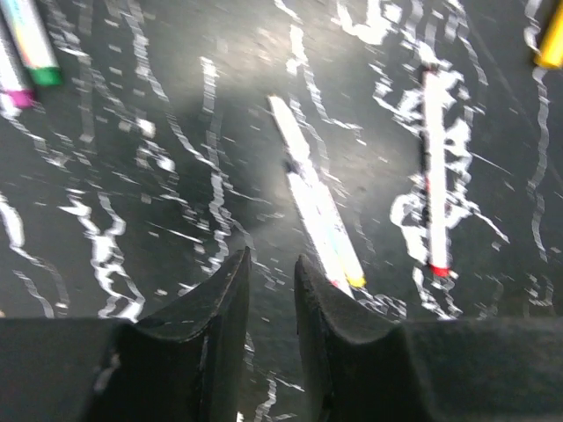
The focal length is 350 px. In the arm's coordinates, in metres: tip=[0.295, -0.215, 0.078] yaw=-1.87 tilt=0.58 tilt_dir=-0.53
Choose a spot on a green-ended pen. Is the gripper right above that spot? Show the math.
Green-ended pen: pixel (31, 40)
Where the gripper would land: (257, 212)
Offset right in the image ≈ -0.105 m
Offset up in the image ≈ 0.091 m
Image right, in the arm's axes = (cos(yaw), sin(yaw)) = (cos(-1.87), sin(-1.87)) = (-0.295, -0.956)
Image up, in the arm's axes = (-sin(yaw), cos(yaw)) = (0.956, -0.295)
Move = offset right × image right + offset up × image up = -0.105 × (-0.295, -0.956) + 0.091 × (0.956, -0.295) = (0.118, 0.074) m
New position = tip + move = (0.295, -0.215) + (0.118, 0.074) = (0.413, -0.141) m
Length of the move = √(0.118² + 0.074²) = 0.139 m
Lined up (within 0.02 m)? 0.139 ≥ 0.02, so no
